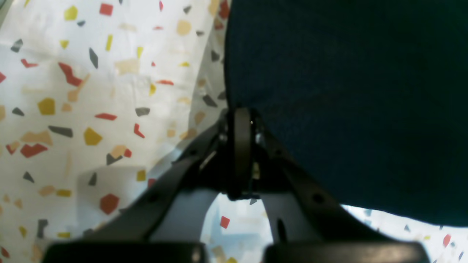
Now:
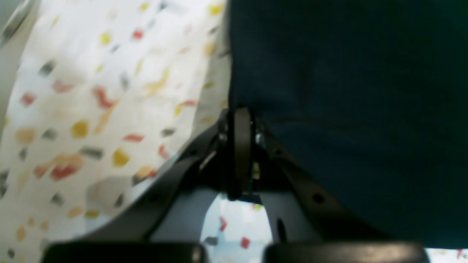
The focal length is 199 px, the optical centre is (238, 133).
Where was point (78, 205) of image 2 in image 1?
[51, 184]
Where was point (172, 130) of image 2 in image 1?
[148, 110]
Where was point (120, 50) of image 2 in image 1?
[87, 25]
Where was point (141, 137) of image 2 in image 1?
[114, 116]
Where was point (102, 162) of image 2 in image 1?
[73, 140]
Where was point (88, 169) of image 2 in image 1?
[59, 147]
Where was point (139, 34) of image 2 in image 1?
[108, 9]
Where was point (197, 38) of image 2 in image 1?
[172, 14]
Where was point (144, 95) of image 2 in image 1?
[116, 72]
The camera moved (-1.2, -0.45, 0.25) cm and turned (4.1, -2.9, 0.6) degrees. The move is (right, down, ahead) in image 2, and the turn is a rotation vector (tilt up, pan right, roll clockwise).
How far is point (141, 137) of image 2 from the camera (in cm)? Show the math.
Same point in image 1: (114, 116)
Lens distortion: small
Without the rotation = (114, 116) rotated by (-4.1, 2.9, -0.6) degrees = (128, 132)
Disparity in x = 128 - 141 = -13 px
Pixels from centre = 128 - 238 = -110 px
Depth = (focal length * move right - pixels from centre * move ahead) / disparity = (199 * (-1.2) - (-110) * 0.25) / (-13) = (-238.8 - (-27.5)) / (-13) = -211.3 / (-13) = 16.3 cm
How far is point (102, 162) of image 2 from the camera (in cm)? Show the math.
Same point in image 1: (73, 140)
Lens distortion: small
Without the rotation = (73, 140) rotated by (-4.1, 2.9, -0.6) degrees = (89, 155)
Disparity in x = 89 - 102 = -13 px
Pixels from centre = 89 - 238 = -149 px
Depth = (focal length * move right - pixels from centre * move ahead) / disparity = (199 * (-1.2) - (-149) * 0.25) / (-13) = (-238.8 - (-37.25)) / (-13) = -201.55 / (-13) = 15.5 cm
